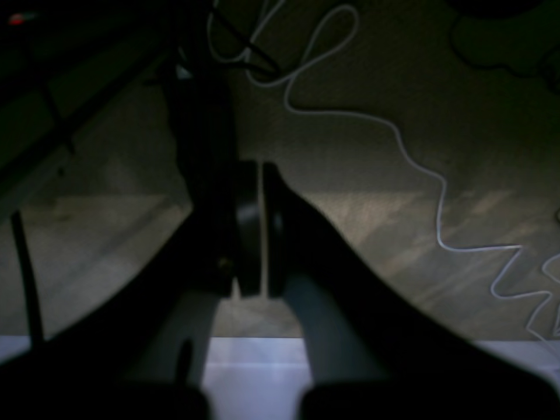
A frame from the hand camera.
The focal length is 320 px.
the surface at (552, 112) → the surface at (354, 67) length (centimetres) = 17
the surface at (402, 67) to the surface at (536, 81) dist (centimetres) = 11
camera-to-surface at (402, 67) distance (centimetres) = 25
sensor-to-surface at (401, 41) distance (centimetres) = 24
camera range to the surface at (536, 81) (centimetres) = 26
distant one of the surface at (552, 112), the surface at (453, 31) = surface at (552, 112)
